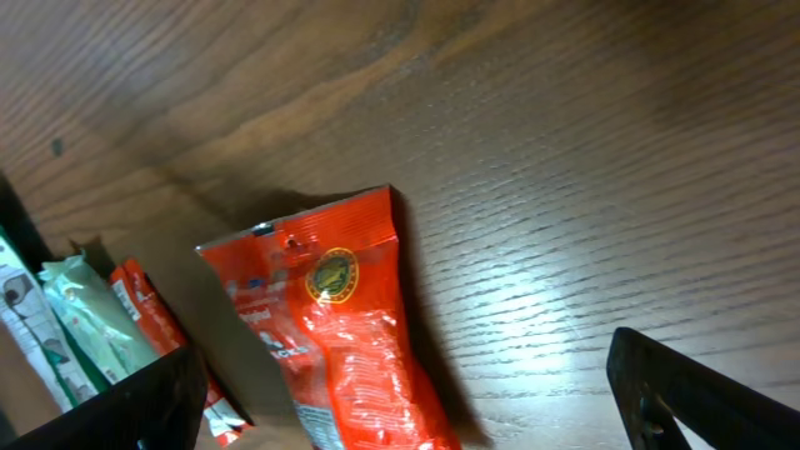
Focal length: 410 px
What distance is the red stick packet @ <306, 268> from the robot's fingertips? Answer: 0.116 meters
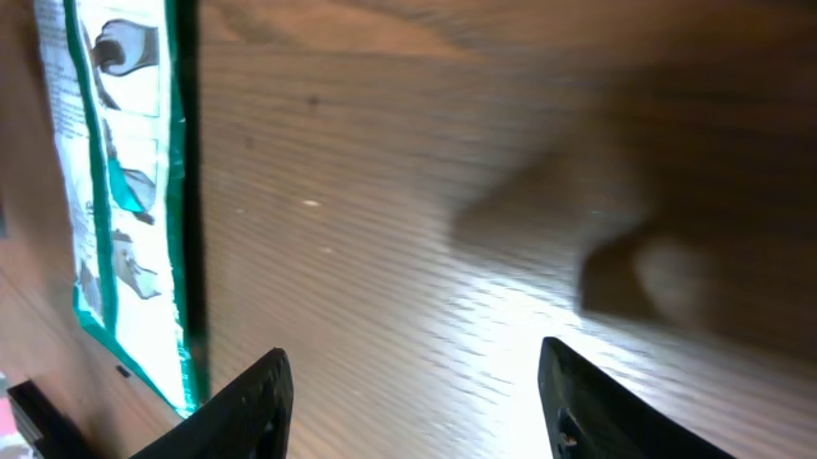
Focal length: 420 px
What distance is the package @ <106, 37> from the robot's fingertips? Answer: 0.172 meters
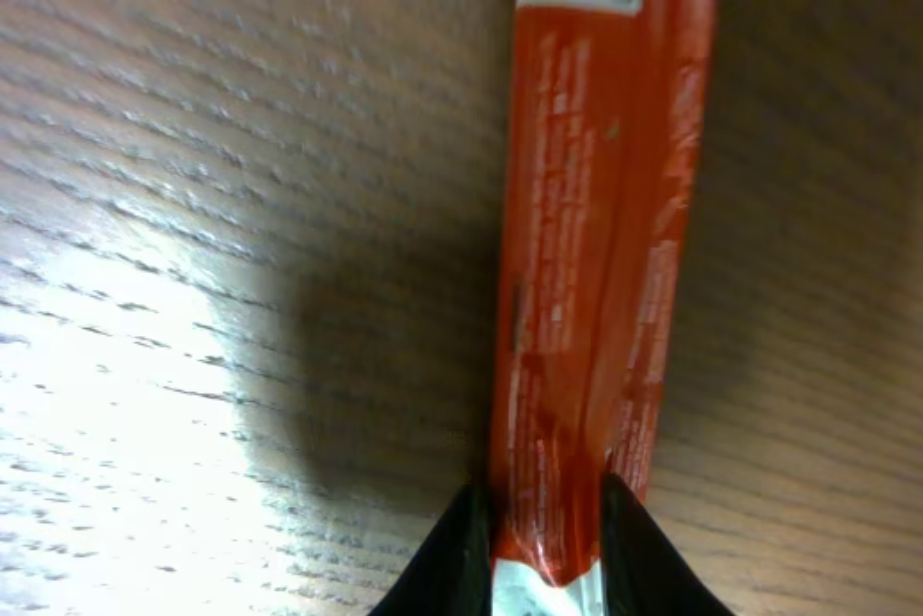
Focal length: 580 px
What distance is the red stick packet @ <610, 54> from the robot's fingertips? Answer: 0.073 meters
